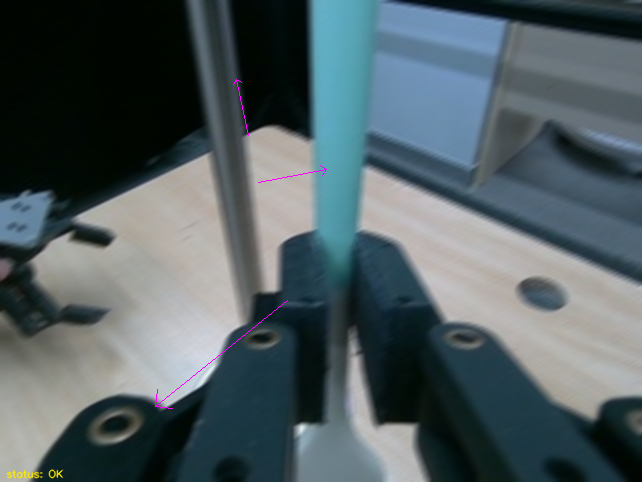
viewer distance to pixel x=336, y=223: 92 mm
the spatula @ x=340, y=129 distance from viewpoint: 81 mm
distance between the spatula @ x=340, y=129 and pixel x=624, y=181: 2019 mm
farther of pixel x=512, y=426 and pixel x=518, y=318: pixel x=518, y=318
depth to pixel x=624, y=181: 1722 mm
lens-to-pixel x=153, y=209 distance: 630 mm
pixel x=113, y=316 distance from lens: 480 mm
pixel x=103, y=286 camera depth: 516 mm
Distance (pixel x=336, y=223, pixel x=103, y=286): 505 mm
